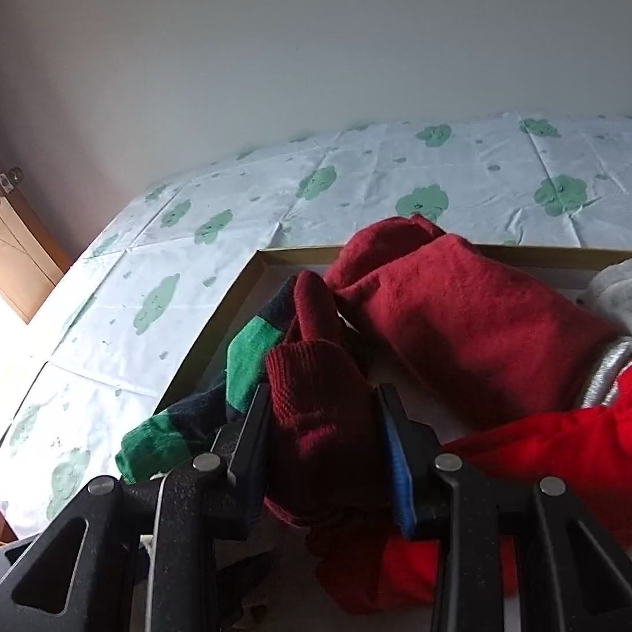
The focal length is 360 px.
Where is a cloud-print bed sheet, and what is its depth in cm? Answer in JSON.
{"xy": [494, 175], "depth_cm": 28.4}
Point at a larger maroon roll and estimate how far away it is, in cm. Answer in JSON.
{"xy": [465, 319], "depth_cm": 12.9}
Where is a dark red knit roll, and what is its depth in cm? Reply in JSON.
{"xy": [319, 407], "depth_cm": 10.0}
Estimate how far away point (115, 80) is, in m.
0.477
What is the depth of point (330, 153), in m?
0.419
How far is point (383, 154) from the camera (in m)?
0.375
